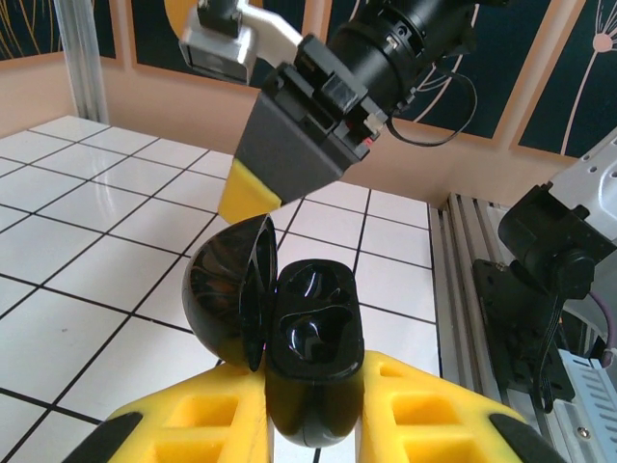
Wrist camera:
How wide is the lid at x=229, y=277 from the gripper's point of view? 0.020 metres
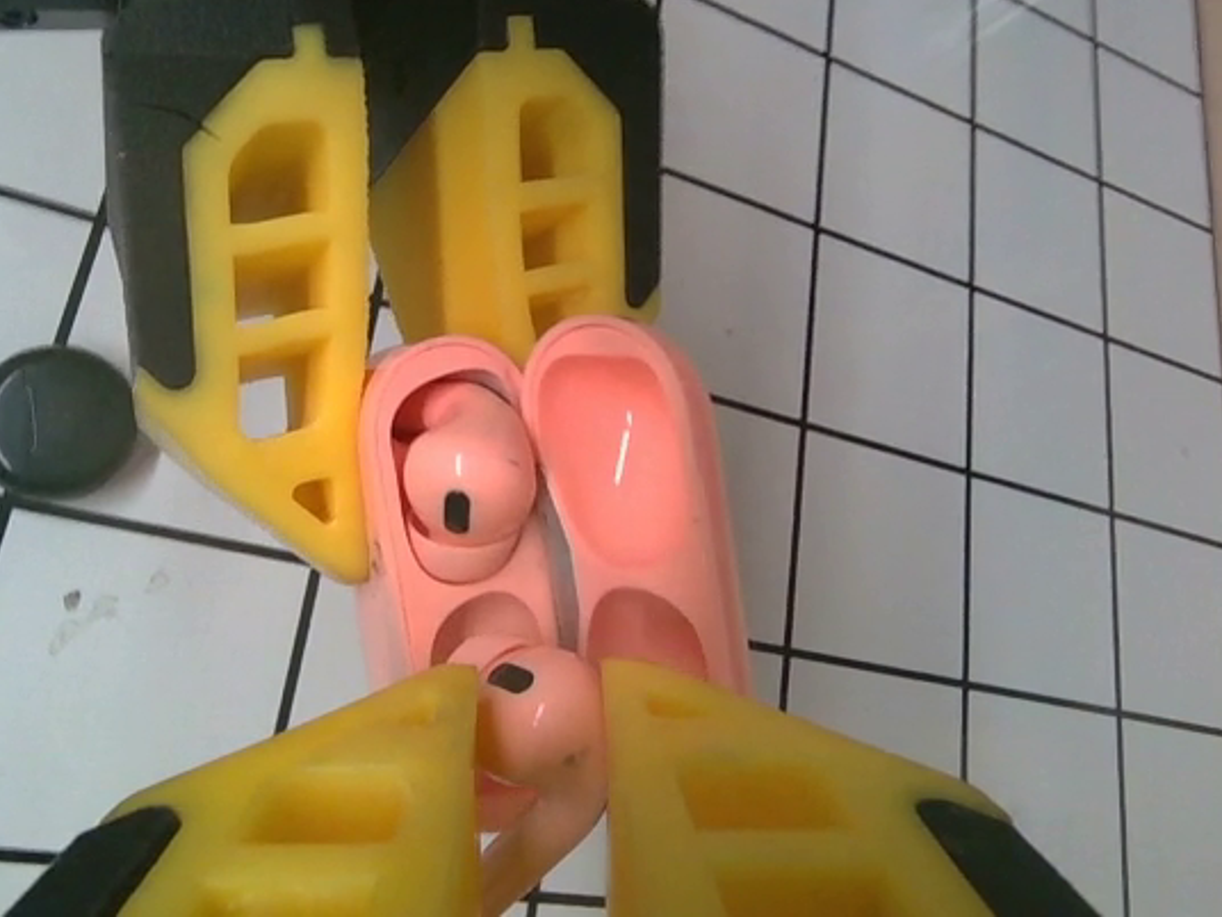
How wide is the salmon-pink earbud at x=470, y=459 from the gripper's point of view? 0.015 metres
